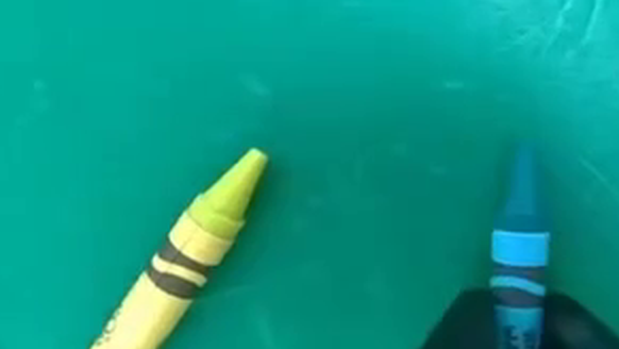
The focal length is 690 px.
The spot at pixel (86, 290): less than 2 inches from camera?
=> no
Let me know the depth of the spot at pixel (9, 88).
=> approximately 4.2 inches
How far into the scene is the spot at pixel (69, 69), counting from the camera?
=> approximately 4.2 inches
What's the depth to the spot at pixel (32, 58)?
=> approximately 4.2 inches
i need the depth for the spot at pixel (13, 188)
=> approximately 4.3 inches
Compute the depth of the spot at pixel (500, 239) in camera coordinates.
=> approximately 3.7 inches
